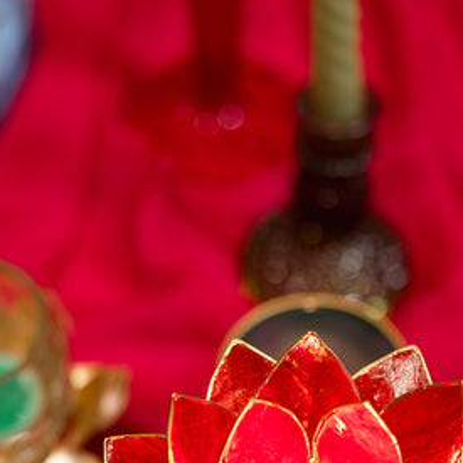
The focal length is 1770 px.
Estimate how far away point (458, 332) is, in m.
0.732
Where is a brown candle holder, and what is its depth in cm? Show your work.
Pixel: (329, 223)
Edge pixels: (324, 292), (334, 122)
Span in the image = sqrt((334 - 324)^2 + (292 - 122)^2) = 170 px
Physical span: about 6.9 cm
Depth = focal length * physical span / span in the image = 1770 * 6.9 / 170 = 71.8 cm
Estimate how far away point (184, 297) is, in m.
0.739
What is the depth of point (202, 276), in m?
0.746
